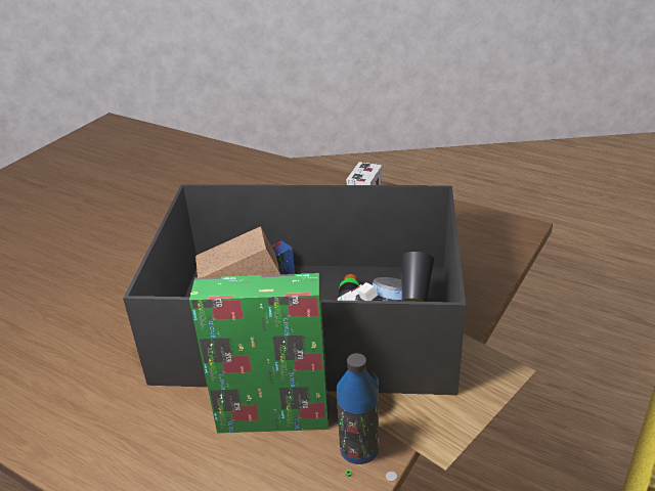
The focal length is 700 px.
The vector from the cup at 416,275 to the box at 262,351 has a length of 0.4 m.
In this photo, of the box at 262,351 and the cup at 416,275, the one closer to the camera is the box.
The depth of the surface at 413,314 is 1.2 m.
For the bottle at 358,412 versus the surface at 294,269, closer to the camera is the bottle at 358,412.
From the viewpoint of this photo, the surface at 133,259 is 1.7 m away.
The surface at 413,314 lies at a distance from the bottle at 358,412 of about 0.2 m.
